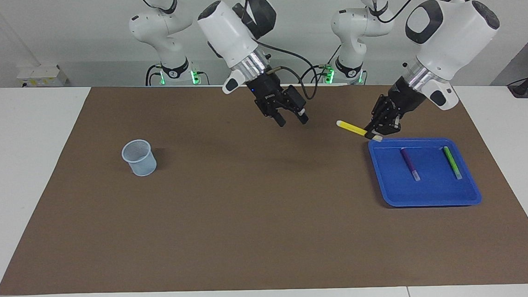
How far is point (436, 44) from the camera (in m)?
0.562
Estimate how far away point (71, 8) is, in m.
1.567
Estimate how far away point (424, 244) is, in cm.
85.8
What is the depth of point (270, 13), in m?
0.687
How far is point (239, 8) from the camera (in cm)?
68.2
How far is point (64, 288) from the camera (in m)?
0.775
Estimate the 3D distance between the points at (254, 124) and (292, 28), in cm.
89.4
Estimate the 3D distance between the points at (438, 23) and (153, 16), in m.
0.946
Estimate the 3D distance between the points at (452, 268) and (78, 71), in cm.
226.1
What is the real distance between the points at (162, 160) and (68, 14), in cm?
122.0
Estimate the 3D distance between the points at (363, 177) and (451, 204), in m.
0.280
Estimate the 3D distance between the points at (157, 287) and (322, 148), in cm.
69.0
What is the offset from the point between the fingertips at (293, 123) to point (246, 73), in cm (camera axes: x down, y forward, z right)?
-10.8, -10.1, -11.9
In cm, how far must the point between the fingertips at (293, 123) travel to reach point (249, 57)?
21.4
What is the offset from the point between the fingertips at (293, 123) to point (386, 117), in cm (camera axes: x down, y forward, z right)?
-1.0, -6.8, 21.6
